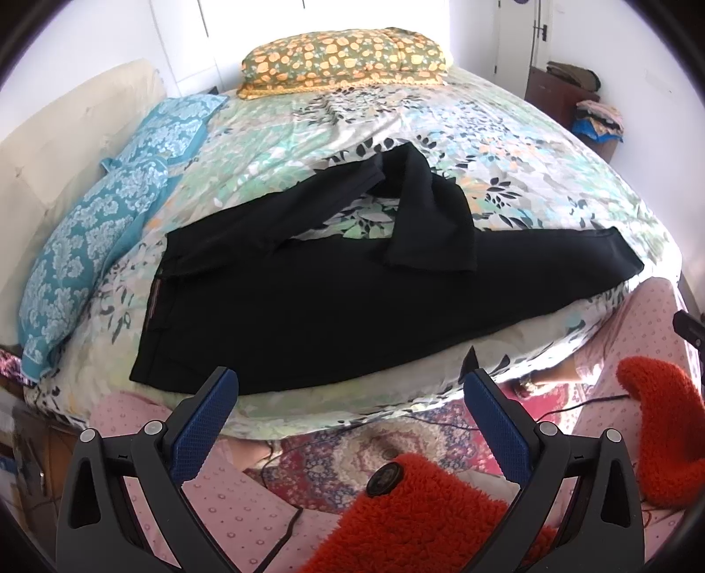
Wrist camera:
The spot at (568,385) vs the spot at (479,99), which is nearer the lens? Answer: Should be the spot at (568,385).
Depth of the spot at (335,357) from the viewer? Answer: It's about 315 mm away.
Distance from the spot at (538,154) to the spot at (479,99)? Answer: About 440 mm apart.
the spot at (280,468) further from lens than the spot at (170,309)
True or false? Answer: True.
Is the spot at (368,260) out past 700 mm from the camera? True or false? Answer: False.
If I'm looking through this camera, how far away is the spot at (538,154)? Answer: About 557 mm.
